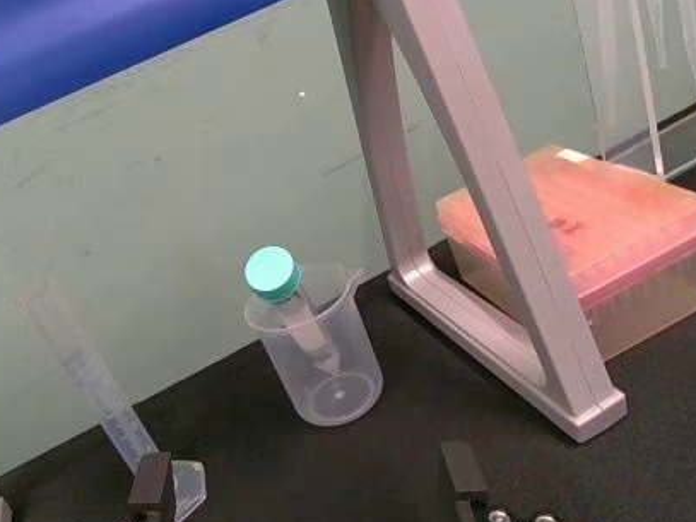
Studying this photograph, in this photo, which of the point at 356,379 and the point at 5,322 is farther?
the point at 5,322

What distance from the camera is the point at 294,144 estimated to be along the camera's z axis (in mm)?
693

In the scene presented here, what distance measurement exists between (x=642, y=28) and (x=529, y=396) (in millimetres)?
166

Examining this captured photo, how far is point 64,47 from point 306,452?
0.22 metres

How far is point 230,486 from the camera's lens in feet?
1.11

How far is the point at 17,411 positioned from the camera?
0.70m

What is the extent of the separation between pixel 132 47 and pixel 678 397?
25.1 centimetres

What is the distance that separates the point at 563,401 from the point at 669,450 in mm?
40

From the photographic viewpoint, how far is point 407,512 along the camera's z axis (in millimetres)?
290

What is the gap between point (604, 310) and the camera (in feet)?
0.97

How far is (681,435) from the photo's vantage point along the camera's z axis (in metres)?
0.27

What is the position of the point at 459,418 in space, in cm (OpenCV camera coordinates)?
(5.1, 7.2, 32.5)

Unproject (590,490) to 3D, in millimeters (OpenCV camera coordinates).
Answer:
(90, 85, 267)

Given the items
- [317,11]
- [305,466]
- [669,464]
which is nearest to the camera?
[669,464]

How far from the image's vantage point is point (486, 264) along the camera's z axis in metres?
0.34

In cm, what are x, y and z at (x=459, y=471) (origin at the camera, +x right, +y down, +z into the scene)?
(2.6, 5.0, 17.0)

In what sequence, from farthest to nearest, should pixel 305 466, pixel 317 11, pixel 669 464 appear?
1. pixel 317 11
2. pixel 305 466
3. pixel 669 464

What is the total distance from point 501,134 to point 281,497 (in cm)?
19.2

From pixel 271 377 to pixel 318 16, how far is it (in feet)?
1.27

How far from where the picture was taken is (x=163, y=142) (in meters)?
0.64

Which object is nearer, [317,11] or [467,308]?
[467,308]

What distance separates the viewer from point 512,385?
0.32 meters

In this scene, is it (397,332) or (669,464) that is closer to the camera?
(669,464)
